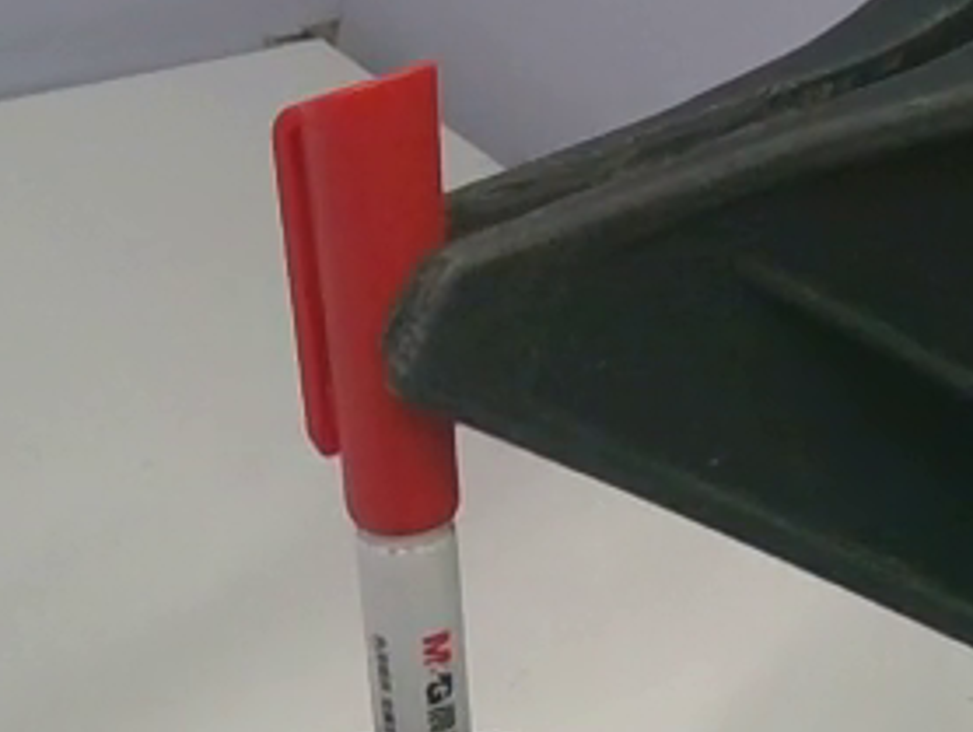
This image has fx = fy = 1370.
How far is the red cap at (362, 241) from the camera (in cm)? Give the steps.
Real size: about 3.9 cm
Edge pixels: (354, 85), (377, 533)
Apparent size = sqrt((377 - 354)^2 + (533 - 85)^2) = 449 px
Depth = focal length * real size / apparent size = 1370 * 3.9 / 449 = 11.9 cm
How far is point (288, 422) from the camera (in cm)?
56.2
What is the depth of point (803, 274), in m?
0.130
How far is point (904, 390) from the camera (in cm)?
13.9
